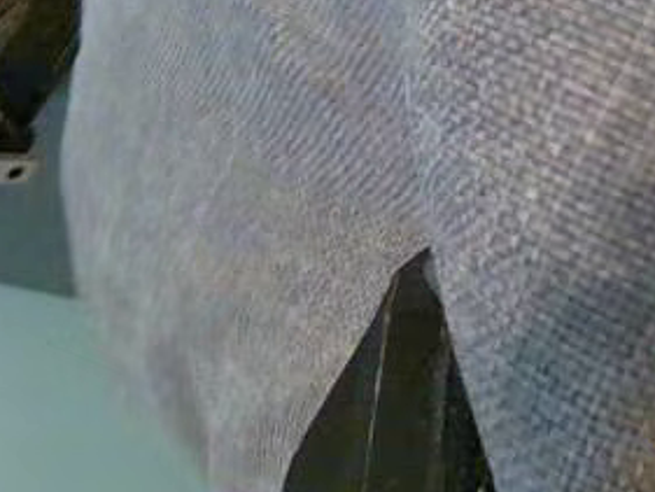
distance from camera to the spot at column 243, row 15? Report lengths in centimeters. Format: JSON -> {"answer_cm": 12.9}
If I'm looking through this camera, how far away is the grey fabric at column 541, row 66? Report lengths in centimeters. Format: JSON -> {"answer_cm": 6.0}
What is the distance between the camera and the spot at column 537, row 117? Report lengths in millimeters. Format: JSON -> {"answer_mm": 60}
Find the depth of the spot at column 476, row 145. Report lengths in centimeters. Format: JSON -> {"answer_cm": 6.3}
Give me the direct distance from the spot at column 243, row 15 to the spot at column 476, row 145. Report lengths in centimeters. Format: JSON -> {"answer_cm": 7.4}
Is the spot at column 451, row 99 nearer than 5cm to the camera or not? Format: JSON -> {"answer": false}
